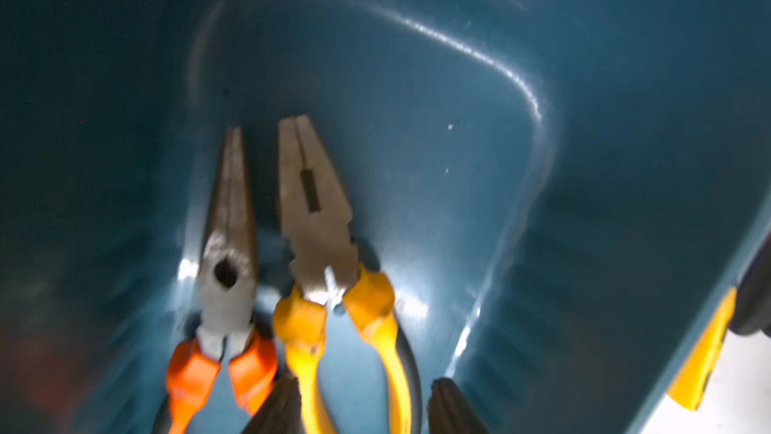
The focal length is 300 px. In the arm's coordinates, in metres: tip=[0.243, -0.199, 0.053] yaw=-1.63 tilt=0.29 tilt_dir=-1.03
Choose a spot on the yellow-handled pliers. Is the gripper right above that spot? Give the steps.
Yellow-handled pliers: pixel (333, 280)
Going straight down, the gripper lands at: (344, 315)
Gap right in the image ~ -0.006 m
Gap up in the image ~ 0.025 m
Image right, in the arm's axes = (cos(yaw), sin(yaw)) = (cos(-1.63), sin(-1.63)) = (-0.059, -0.998)
Image up, in the arm's axes = (-sin(yaw), cos(yaw)) = (0.998, -0.059)
Move = gap right * image right + gap up * image up = -0.006 * (-0.059, -0.998) + 0.025 * (0.998, -0.059) = (0.025, 0.005) m
New position = tip + move = (0.243, -0.199) + (0.025, 0.005) = (0.268, -0.194) m
Distance to move = sqrt(0.025**2 + 0.005**2) = 0.025 m
Lined up (within 0.02 m)? 0.025 >= 0.02, so no
